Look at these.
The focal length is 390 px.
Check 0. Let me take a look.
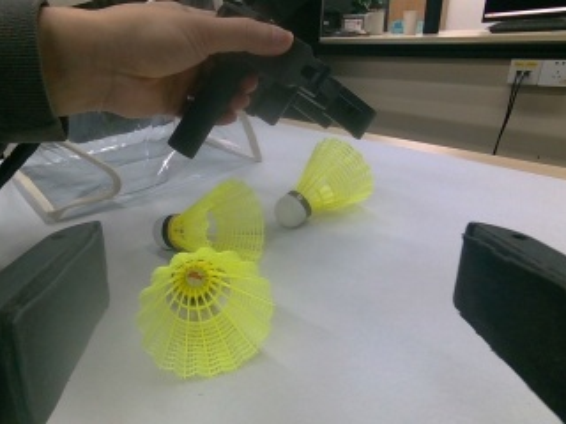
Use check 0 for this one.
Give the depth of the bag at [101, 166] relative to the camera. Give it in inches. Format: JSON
{"result_in": 12.9}
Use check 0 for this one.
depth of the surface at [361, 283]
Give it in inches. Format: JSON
{"result_in": 9.9}
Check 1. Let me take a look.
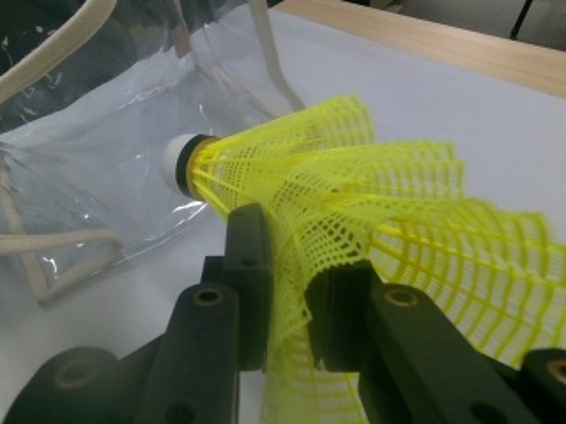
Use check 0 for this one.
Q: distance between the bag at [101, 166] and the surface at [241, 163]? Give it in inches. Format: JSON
{"result_in": 6.9}
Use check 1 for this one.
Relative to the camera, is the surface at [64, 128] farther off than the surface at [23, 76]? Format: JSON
{"result": true}
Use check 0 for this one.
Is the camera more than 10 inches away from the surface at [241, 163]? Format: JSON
{"result": true}
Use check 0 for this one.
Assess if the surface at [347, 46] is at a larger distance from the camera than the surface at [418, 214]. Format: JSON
{"result": true}
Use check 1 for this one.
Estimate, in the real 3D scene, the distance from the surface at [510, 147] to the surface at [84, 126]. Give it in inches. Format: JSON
{"result_in": 15.4}
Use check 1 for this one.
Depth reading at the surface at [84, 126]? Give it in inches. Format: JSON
{"result_in": 15.3}
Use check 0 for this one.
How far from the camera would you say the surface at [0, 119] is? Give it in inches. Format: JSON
{"result_in": 7.8}
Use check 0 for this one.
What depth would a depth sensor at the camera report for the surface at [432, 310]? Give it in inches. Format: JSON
{"result_in": 9.0}
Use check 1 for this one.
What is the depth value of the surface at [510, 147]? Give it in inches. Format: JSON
{"result_in": 11.6}
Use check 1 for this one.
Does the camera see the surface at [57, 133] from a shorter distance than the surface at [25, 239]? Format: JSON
{"result": false}
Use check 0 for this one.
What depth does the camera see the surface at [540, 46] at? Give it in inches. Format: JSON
{"result_in": 52.8}
